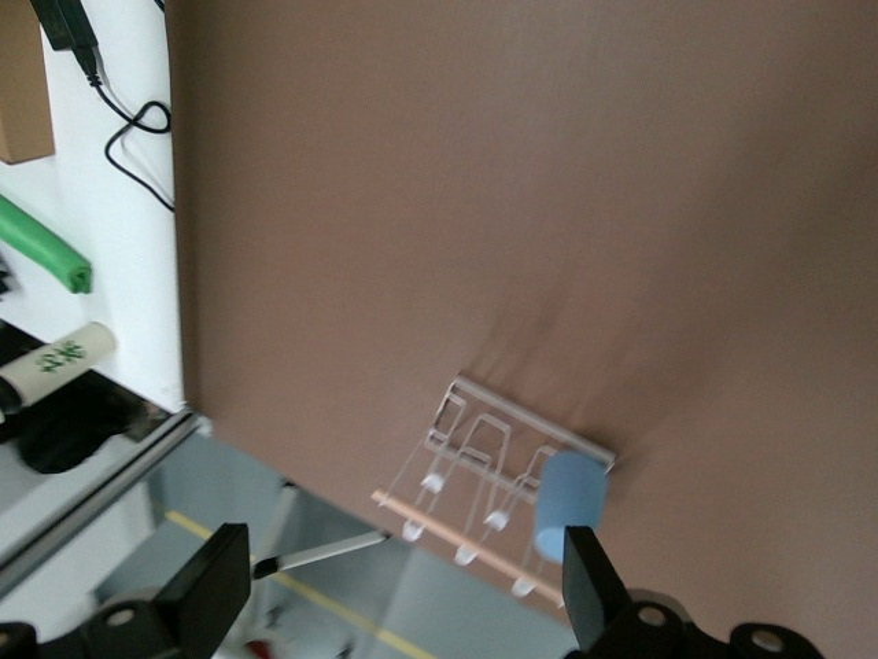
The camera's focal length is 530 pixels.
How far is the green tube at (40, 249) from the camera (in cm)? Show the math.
Physical span ≈ 5.6 cm
Endpoints: (32, 260), (54, 232)
Span in the image = √((54 - 32)² + (260 - 232)²) = 36 px
Distance from the camera = focal length · physical span / span in the image = 530 · 5.6 / 36 = 82.4 cm
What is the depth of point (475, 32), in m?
0.485
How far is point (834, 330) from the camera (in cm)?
49.6
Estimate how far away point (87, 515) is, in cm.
79.9
